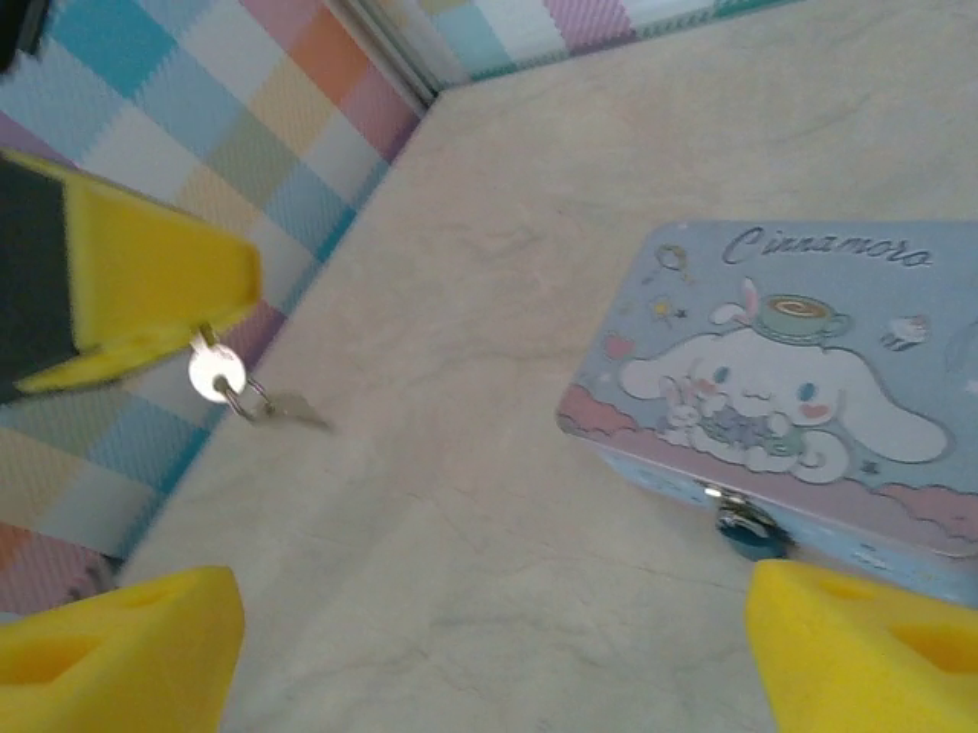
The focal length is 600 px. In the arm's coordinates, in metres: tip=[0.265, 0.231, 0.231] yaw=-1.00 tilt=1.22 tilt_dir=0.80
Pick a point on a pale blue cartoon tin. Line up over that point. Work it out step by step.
Pale blue cartoon tin: at (780, 370)
Where the gripper would land: below the picture
Error right in the picture ≈ 0.048 m
Error up in the picture ≈ 0.121 m
Picture right, in the arm's axes = (cos(yaw), sin(yaw)) = (cos(-1.00), sin(-1.00)) = (0.540, -0.841)
Picture up, in the arm's axes = (-sin(yaw), cos(yaw)) = (0.841, 0.540)
Move = error right × picture right + error up × picture up = 0.048 × (0.540, -0.841) + 0.121 × (0.841, 0.540) = (0.128, 0.025) m
Target = tip + move = (0.265, 0.231) + (0.128, 0.025) = (0.393, 0.256) m
Length of the move = √(0.128² + 0.025²) = 0.130 m
Lined up before moving (within 0.02 m)? 0.130 ≥ 0.02, so no
